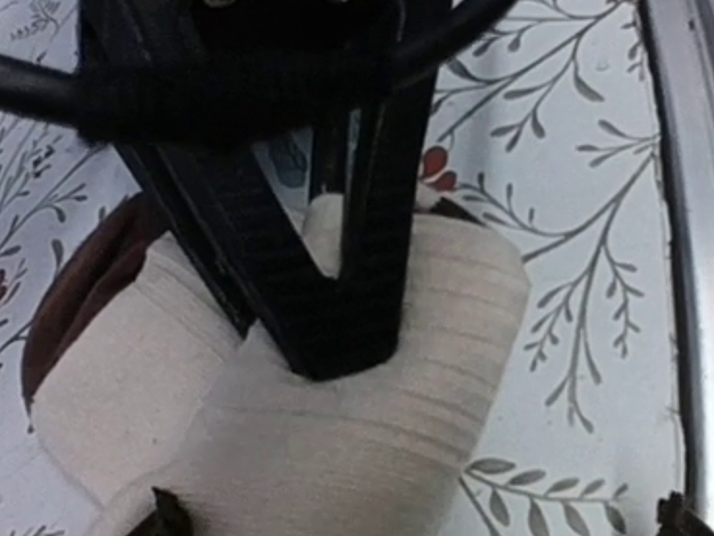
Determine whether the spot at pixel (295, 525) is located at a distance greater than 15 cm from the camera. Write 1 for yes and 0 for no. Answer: 0
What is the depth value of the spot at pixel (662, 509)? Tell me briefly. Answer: About 9.1 cm from the camera.
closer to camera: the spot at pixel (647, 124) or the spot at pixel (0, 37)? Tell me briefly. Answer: The spot at pixel (647, 124), it seems.
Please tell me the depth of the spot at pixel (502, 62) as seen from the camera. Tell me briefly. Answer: About 16.3 cm from the camera.
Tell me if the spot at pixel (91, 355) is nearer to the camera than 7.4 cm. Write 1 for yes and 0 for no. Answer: 0
